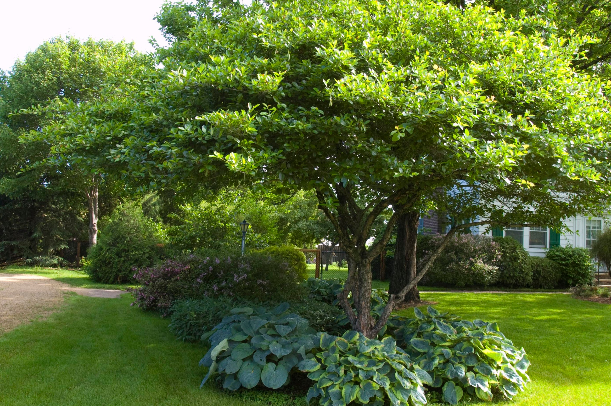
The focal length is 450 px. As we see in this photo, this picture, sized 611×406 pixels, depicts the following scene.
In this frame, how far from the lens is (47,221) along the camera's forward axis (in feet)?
69.1

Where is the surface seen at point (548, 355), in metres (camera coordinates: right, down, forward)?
(3.53, 2.21, 6.54)

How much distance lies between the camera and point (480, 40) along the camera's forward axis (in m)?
4.70

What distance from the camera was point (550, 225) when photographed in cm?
619

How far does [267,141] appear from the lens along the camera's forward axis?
4.37 metres

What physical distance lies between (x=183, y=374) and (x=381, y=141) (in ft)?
11.4

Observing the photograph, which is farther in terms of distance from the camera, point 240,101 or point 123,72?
point 123,72

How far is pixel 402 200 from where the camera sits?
526 centimetres

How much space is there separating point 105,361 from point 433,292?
393 inches

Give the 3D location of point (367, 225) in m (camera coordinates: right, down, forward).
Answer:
(0.77, 0.29, 5.64)

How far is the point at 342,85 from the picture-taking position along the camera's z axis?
12.8 feet

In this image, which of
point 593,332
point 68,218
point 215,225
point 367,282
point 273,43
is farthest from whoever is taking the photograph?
point 68,218

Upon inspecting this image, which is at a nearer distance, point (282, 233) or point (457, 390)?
point (457, 390)

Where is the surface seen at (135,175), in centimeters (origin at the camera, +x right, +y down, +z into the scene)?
(-162, -26, 433)

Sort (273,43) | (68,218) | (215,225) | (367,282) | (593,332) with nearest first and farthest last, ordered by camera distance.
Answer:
(273,43)
(367,282)
(593,332)
(215,225)
(68,218)

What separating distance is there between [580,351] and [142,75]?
7301mm

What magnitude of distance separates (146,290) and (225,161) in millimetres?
6191

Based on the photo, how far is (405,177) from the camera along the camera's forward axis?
4.56m

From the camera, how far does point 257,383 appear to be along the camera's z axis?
440 cm

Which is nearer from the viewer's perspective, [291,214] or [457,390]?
[457,390]

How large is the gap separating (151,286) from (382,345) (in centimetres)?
591

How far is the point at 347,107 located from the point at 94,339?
16.8 ft

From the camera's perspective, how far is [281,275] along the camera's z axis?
29.6 feet
